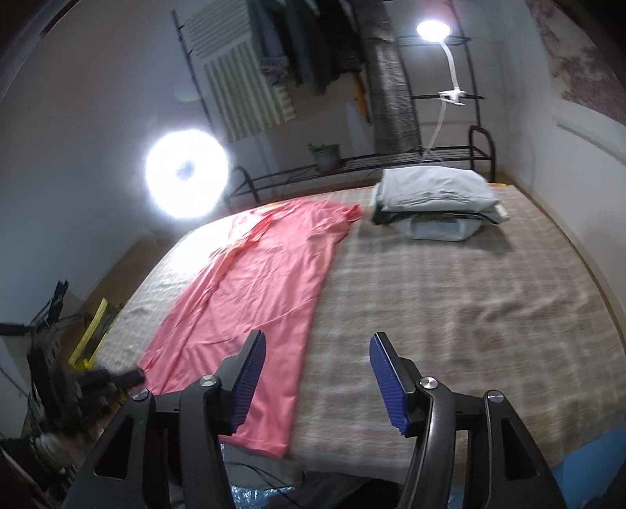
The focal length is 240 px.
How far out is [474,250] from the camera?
0.336 metres

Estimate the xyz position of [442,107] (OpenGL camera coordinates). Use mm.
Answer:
(802, 1023, -1080)

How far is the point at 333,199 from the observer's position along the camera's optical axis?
62.2 cm

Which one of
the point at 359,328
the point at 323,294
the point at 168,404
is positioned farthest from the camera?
the point at 323,294

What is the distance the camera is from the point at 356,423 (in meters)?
0.202

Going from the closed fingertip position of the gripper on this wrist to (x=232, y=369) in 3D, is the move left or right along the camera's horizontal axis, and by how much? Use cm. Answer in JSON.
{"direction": "left", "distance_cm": 3.2}

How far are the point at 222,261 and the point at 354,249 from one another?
29.5 cm

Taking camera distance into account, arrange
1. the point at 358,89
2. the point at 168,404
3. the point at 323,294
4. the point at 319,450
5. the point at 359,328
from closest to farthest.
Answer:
1. the point at 168,404
2. the point at 319,450
3. the point at 359,328
4. the point at 323,294
5. the point at 358,89

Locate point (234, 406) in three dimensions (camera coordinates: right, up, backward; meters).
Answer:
(-0.026, -0.044, -0.067)

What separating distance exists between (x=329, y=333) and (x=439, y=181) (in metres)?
0.379

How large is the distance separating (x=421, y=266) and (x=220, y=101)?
4.296 ft

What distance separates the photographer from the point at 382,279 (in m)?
0.349

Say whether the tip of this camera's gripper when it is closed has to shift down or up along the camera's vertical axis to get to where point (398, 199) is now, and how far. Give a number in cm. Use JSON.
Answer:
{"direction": "up", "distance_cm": 16.9}

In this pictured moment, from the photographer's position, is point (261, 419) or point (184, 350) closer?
point (261, 419)

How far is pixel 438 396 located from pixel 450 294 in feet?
0.881

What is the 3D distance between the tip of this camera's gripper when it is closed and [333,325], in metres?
0.186

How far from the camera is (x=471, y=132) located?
3.054ft

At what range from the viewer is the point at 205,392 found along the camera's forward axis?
0.067 m

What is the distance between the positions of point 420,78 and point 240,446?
1.729m

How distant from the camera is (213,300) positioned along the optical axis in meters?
0.429

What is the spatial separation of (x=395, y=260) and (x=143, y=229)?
2950 millimetres

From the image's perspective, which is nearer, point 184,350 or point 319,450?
point 319,450

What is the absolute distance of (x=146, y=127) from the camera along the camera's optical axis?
1.508 m

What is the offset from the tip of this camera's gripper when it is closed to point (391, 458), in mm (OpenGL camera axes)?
(71, -135, -34)

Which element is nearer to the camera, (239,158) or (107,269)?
(239,158)

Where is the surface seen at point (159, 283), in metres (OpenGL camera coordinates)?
(-0.434, -0.033, -0.580)

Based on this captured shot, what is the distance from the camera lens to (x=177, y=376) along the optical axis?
304 mm
